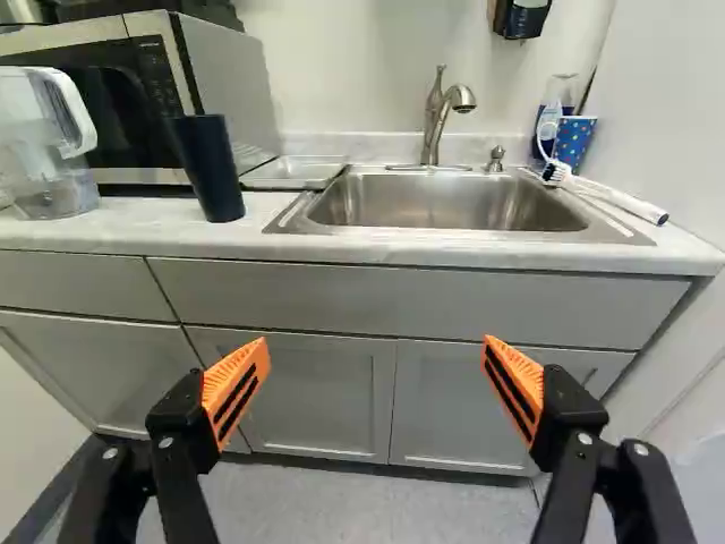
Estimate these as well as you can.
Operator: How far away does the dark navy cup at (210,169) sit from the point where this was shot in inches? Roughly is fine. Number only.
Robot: 17
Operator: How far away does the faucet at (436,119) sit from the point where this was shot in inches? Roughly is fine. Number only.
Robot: 28
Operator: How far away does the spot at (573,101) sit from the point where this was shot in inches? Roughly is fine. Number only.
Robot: 30
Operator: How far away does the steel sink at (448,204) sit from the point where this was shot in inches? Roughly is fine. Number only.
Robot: 32
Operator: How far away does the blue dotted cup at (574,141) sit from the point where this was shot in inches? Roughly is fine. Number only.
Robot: 27
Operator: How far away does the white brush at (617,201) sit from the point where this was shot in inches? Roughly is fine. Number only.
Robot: 21
